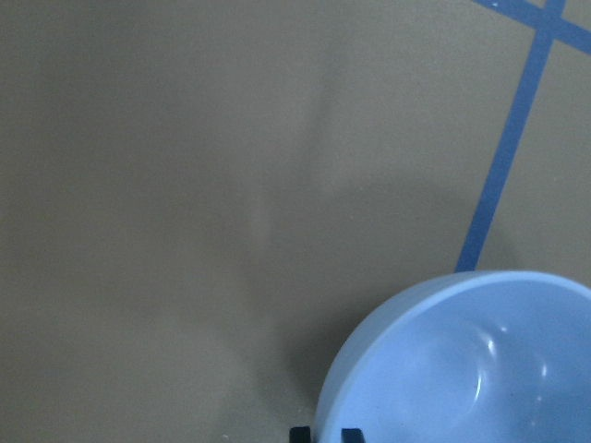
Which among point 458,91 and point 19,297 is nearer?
point 19,297

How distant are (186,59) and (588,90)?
0.190 meters

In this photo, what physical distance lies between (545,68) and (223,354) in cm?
20.0

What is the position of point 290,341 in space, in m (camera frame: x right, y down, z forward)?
(-0.002, 0.054, 0.196)

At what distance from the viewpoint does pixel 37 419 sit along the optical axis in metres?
0.182

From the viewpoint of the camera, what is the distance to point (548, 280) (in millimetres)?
165

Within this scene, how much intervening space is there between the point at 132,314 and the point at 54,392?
0.154ft

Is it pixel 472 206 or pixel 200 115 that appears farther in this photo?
pixel 472 206

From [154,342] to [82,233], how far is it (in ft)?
0.181

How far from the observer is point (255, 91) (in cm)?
18.2

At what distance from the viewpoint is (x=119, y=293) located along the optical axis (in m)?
0.181

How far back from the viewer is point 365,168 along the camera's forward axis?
19.3 centimetres

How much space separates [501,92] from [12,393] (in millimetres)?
254

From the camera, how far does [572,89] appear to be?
0.205 metres

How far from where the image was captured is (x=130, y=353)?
18.5 centimetres

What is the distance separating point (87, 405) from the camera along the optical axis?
0.605 feet

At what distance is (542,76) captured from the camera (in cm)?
20.2

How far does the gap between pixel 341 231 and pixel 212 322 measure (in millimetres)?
70

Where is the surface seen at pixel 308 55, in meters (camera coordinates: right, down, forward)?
(0.006, -0.072, 0.184)

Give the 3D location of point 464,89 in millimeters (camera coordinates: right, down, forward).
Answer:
(78, -61, 197)
